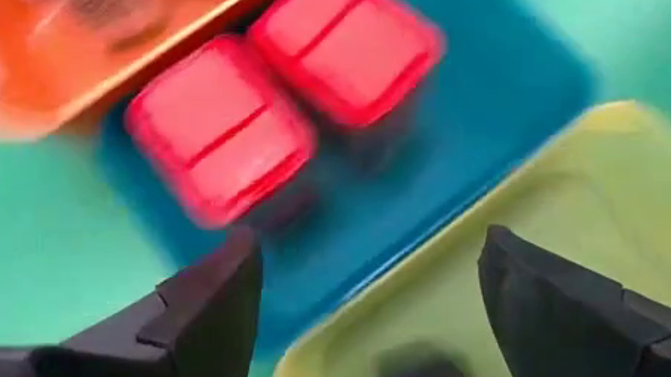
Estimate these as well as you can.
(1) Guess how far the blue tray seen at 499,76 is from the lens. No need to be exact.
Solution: 10 inches.
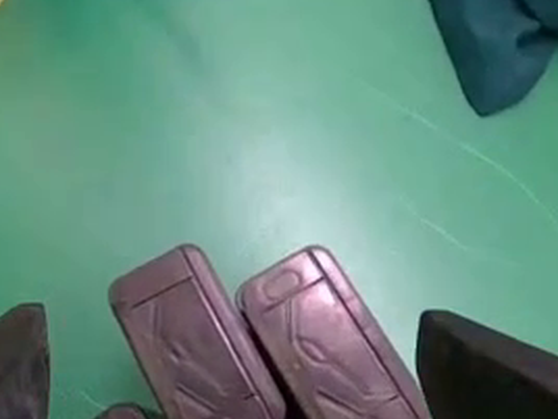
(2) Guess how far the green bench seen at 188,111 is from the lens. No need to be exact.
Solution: 12 inches.
